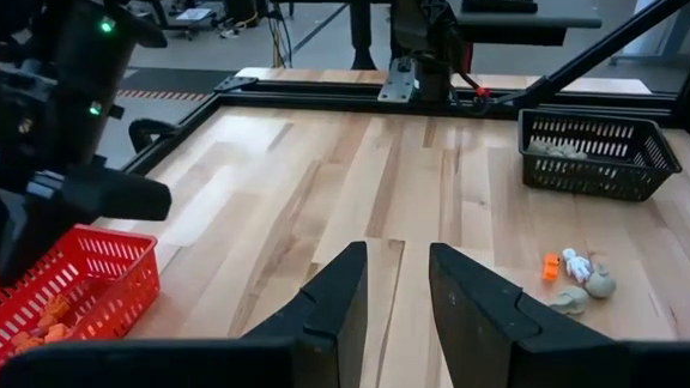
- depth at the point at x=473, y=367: 2.9 in
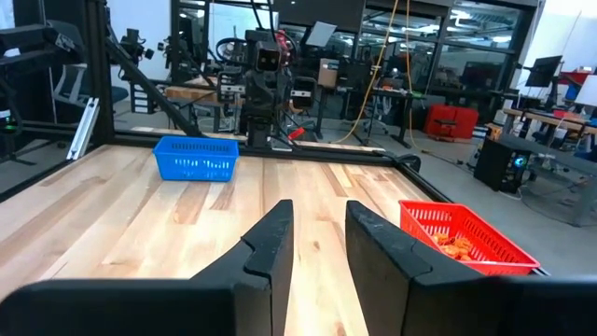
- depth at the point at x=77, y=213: 16.8 in
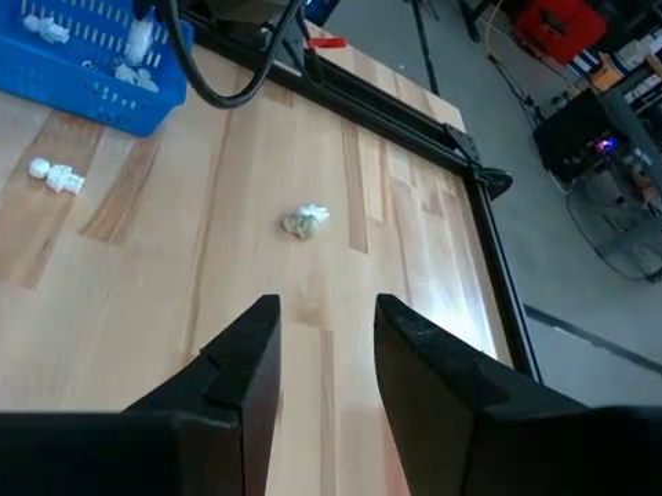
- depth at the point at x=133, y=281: 11.8 in
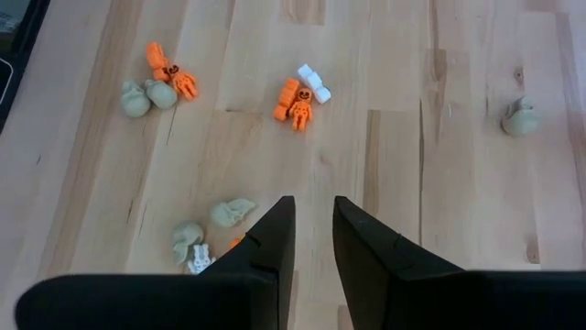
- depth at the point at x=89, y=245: 9.2 in
